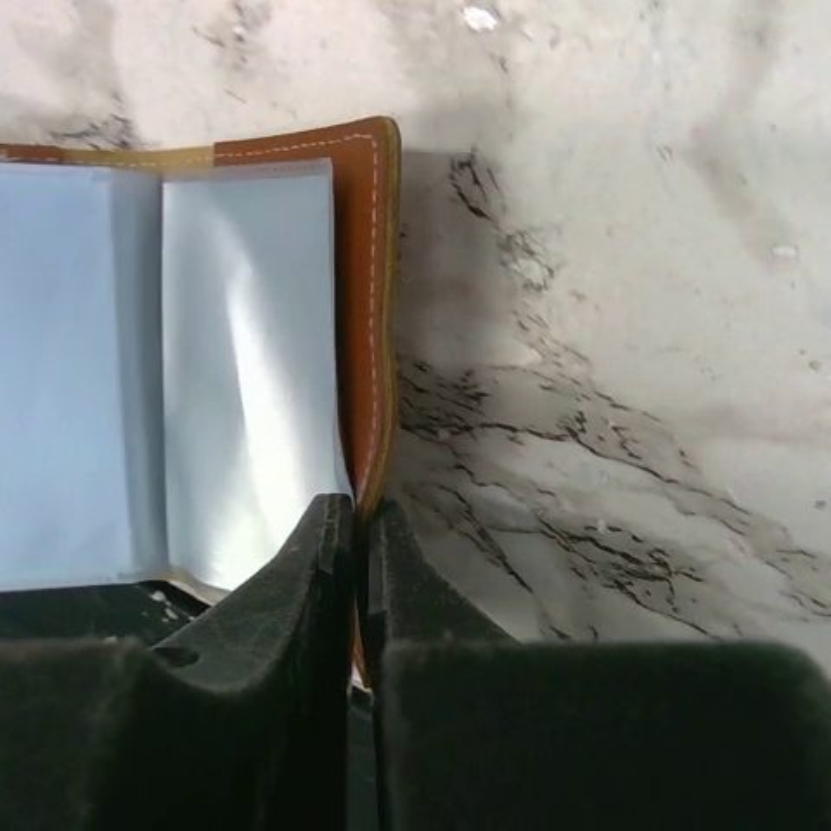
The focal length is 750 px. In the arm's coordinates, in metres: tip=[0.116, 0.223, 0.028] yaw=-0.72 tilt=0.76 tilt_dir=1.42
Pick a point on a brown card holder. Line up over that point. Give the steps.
Brown card holder: pixel (359, 146)
Where the gripper would land: (408, 486)
Offset right in the image ≈ 0.000 m
Offset up in the image ≈ 0.069 m
Image right, in the arm's axes = (cos(yaw), sin(yaw)) = (cos(-0.72), sin(-0.72)) = (0.752, -0.659)
Image up, in the arm's axes = (-sin(yaw), cos(yaw)) = (0.659, 0.752)
Move = offset right × image right + offset up × image up = 0.000 × (0.752, -0.659) + 0.069 × (0.659, 0.752) = (0.045, 0.052) m
Target = tip + move = (0.116, 0.223) + (0.045, 0.052) = (0.161, 0.275) m
Length of the move = √(0.045² + 0.052²) = 0.069 m
Lined up already (within 0.02 m)? 0.069 ≥ 0.02, so no
